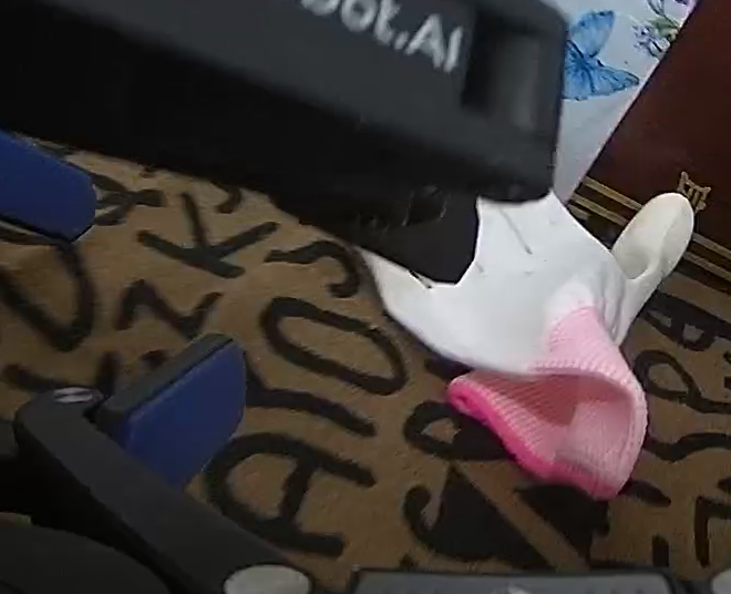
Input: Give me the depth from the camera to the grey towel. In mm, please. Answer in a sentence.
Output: No grey towel in view, so I can't say.
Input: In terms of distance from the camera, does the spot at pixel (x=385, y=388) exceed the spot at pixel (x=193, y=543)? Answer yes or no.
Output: Yes.
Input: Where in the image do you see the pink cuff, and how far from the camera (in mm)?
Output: (x=567, y=405), 164 mm
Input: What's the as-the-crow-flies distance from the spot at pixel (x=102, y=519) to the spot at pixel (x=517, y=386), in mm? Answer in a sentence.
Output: Measured in 3D, the distance from the spot at pixel (x=102, y=519) to the spot at pixel (x=517, y=386) is 113 mm.
